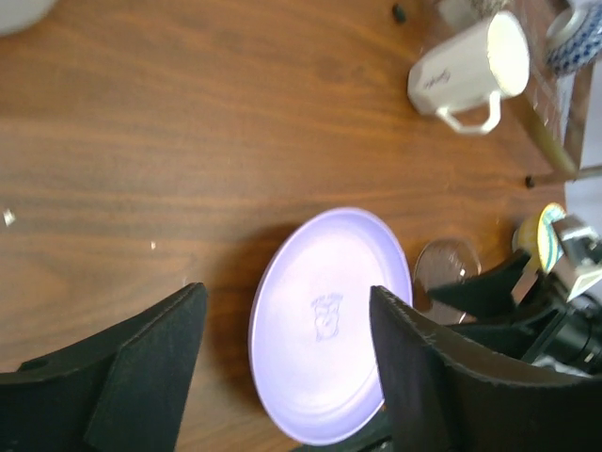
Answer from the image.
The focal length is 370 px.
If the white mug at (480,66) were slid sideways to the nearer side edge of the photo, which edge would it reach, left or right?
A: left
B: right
B
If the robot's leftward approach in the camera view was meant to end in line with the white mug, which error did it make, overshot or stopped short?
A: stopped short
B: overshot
B
